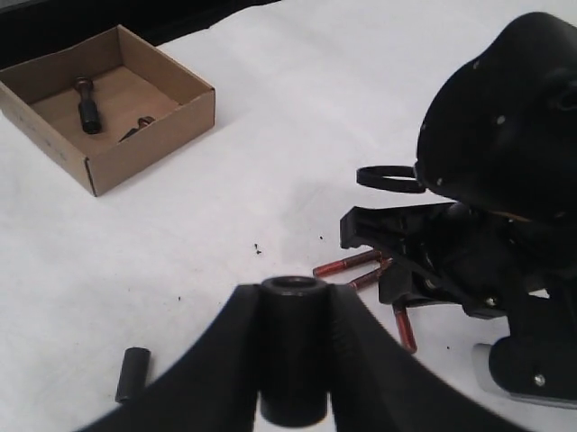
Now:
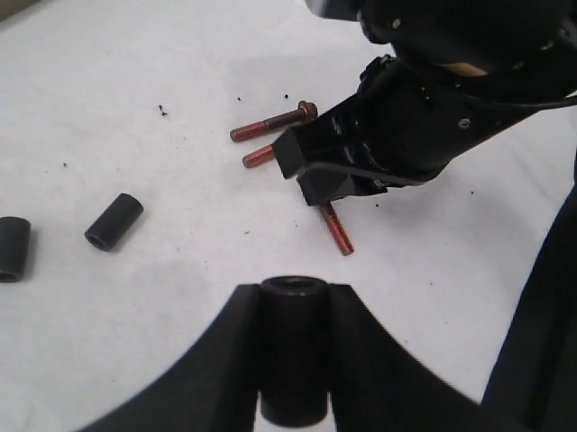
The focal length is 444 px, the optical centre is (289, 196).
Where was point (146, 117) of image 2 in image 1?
[244, 255]
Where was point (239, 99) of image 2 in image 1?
[321, 238]
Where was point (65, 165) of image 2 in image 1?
[179, 298]
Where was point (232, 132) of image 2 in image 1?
[314, 270]
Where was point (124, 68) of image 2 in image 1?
[229, 211]
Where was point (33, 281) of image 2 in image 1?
hidden
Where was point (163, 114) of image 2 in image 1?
[258, 252]
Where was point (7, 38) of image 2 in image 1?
[142, 186]
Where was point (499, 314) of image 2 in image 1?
out of view
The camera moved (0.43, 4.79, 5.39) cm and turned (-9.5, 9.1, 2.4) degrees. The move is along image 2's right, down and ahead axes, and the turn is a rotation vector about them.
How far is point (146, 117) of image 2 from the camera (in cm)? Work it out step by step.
Match in image 1: (244, 255)
Lens distortion: small
Without the rotation = (244, 255) rotated by (9.5, -9.1, -2.4) degrees = (173, 185)
Parallax in y = 185 − 117 = 68 px
Pixels from centre = 185 − 196 = -11 px
Depth = (focal length × move down − pixels from centre × move ahead) ÷ parallax = (444 × 4.79 − (-11) × 5.39) ÷ 68 = (2126.76 − (-59.29)) ÷ 68 = 2186.05 ÷ 68 = 32.1 cm
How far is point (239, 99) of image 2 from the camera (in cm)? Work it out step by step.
Match in image 1: (321, 238)
Lens distortion: small
Without the rotation = (321, 238) rotated by (9.5, -9.1, -2.4) degrees = (250, 164)
Parallax in y = 164 − 99 = 65 px
Pixels from centre = 164 − 196 = -32 px
Depth = (focal length × move down − pixels from centre × move ahead) ÷ parallax = (444 × 4.79 − (-32) × 5.39) ÷ 65 = (2126.76 − (-172.48)) ÷ 65 = 2299.24 ÷ 65 = 35.4 cm
